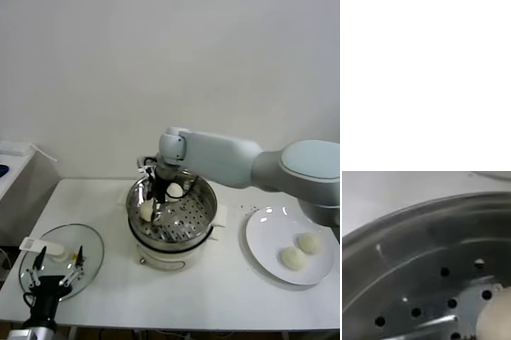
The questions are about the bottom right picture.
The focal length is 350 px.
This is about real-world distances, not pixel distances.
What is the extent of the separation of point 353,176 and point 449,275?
0.818 ft

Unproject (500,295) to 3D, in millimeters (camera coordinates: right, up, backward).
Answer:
(51, -28, -234)

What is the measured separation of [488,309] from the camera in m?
0.233

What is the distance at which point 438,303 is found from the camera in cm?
24.6

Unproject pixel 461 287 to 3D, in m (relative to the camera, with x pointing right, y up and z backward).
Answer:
(0.025, -0.022, -0.246)

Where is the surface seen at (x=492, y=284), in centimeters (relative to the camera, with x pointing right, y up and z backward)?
(4.6, -2.0, -24.3)

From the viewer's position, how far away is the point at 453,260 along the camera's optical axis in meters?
0.248

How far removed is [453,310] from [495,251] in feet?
0.167

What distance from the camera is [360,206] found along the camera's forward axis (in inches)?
17.27

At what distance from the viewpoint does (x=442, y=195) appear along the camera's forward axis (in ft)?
1.403

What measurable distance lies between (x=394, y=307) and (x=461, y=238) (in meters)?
0.066

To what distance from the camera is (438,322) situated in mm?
244

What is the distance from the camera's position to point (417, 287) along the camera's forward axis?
0.250 meters

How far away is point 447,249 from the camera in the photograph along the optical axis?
246 millimetres

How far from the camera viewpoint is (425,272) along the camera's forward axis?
9.80 inches
